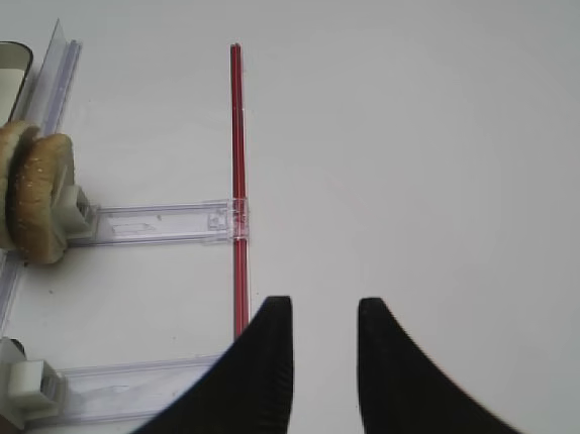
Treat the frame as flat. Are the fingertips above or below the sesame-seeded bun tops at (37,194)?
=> below
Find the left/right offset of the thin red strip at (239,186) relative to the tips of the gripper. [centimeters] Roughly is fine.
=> 7 centimeters to the left
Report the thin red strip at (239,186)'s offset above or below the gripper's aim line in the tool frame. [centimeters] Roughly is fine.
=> 7 centimeters down
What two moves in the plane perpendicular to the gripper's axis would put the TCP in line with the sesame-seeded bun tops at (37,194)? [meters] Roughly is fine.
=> 0.18 meters to the left and 0.04 meters down
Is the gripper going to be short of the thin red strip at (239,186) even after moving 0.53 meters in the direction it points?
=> no
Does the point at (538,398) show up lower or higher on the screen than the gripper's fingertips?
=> lower
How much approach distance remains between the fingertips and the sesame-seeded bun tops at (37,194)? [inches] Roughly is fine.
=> roughly 8 inches
